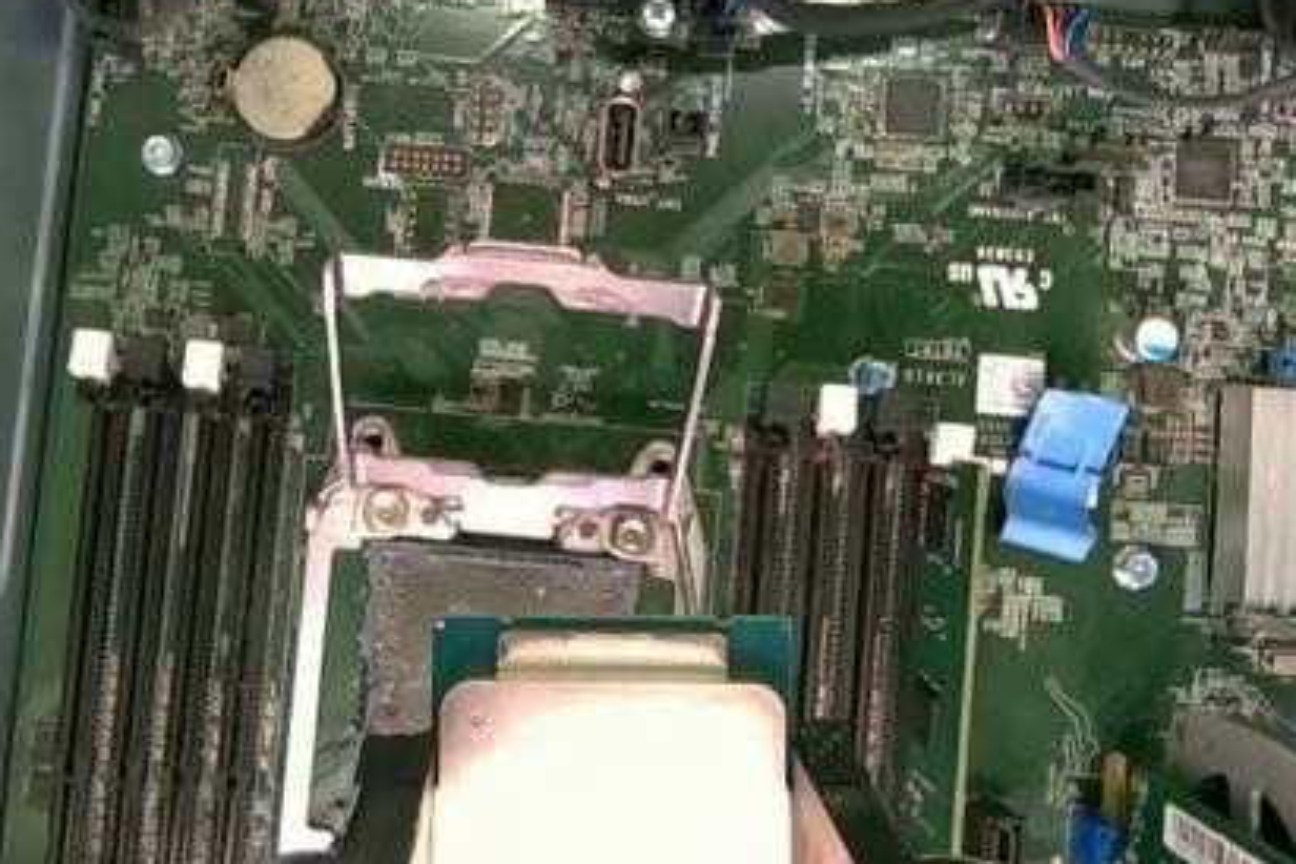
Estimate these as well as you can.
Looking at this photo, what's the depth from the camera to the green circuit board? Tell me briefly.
Approximately 9.6 in.
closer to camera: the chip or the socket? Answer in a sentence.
It looks like the chip is nearer.
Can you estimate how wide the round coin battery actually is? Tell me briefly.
Approximately 0.9 in.
